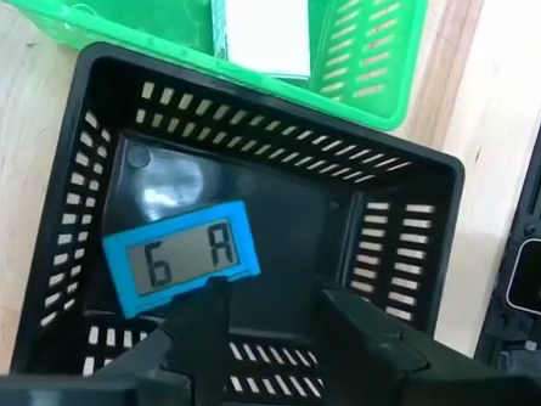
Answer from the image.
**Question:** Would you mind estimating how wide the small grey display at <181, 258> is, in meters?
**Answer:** 0.021 meters

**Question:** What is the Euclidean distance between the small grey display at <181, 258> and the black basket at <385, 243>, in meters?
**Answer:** 0.098 meters

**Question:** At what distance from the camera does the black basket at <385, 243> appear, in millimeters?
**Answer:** 189 millimeters

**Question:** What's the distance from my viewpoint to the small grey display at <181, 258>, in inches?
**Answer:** 6.7 inches

